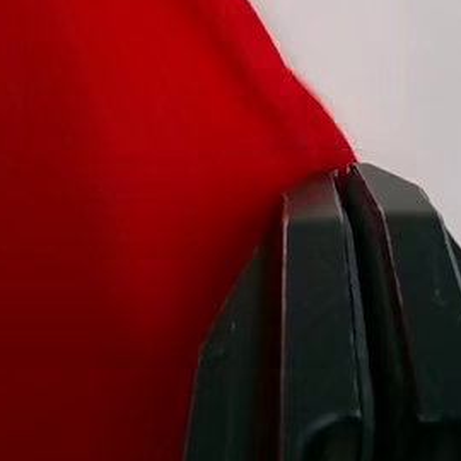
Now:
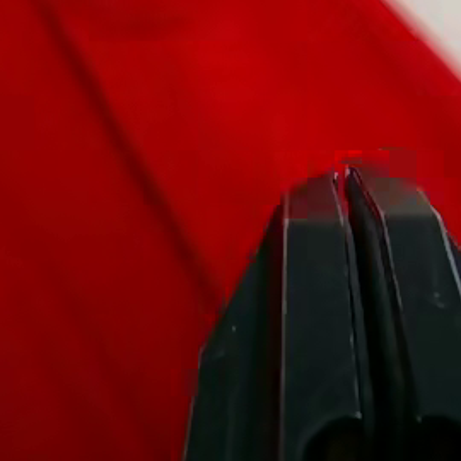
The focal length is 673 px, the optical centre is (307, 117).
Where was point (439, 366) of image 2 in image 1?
on the gripper
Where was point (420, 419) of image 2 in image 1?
on the gripper
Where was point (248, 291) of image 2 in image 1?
on the gripper
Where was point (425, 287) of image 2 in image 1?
on the gripper
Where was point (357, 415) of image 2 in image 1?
on the gripper
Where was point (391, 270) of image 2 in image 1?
on the gripper
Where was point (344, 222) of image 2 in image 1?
on the gripper
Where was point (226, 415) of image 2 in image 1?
on the gripper
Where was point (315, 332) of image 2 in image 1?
on the gripper
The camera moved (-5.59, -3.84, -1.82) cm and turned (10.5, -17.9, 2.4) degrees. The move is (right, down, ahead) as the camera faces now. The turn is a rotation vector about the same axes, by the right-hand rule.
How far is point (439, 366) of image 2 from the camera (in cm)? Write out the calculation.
Same point in image 1: it moves with the camera, so can't triangulate
Estimated depth ≈ 5.8 cm
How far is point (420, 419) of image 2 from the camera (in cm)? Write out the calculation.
Same point in image 1: it moves with the camera, so can't triangulate
Estimated depth ≈ 5.5 cm
